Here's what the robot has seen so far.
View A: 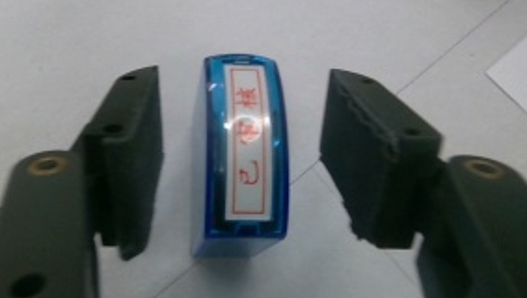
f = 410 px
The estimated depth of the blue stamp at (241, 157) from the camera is 0.092m.
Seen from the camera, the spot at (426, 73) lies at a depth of 0.181m.
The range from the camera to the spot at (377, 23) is 0.184m.
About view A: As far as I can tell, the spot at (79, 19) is 0.156m from the camera.
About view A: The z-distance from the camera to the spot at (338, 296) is 0.143m.
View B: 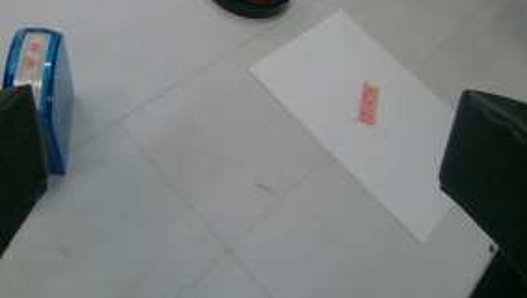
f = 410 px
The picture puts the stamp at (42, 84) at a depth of 0.152m.
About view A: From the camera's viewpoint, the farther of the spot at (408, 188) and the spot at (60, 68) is the spot at (60, 68).
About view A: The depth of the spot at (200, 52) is 0.162m.
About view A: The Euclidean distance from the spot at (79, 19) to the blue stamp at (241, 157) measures 0.110m.
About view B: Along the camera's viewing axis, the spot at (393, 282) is 0.228m out.
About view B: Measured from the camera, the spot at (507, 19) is 0.385m away.
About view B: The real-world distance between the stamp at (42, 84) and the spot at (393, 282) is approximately 0.200m.
